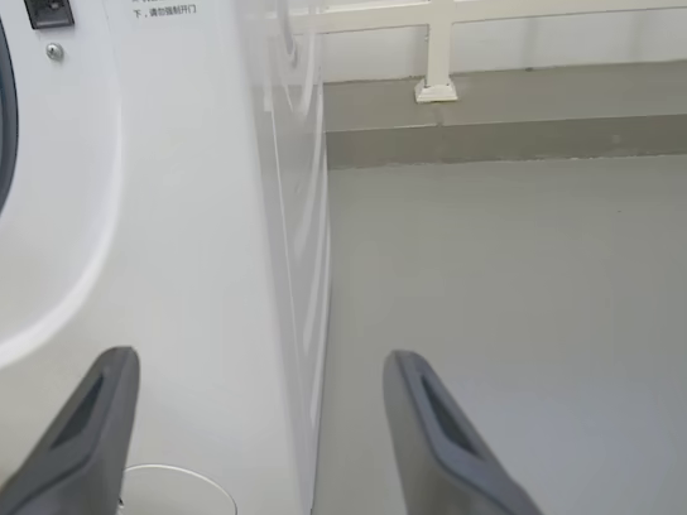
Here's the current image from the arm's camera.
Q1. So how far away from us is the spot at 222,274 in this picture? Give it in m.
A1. From the viewpoint of this photo, the spot at 222,274 is 0.348 m away.

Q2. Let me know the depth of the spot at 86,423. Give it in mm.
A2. Along the camera's viewing axis, the spot at 86,423 is 80 mm out.

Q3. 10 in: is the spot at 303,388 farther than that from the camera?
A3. Yes.

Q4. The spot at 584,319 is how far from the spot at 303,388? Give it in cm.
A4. Between the spot at 303,388 and the spot at 584,319, the distance is 43.3 cm.

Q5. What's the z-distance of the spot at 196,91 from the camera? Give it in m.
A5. From where the picture was taken, the spot at 196,91 is about 0.285 m away.

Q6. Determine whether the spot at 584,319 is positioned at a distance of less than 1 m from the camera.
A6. Yes.

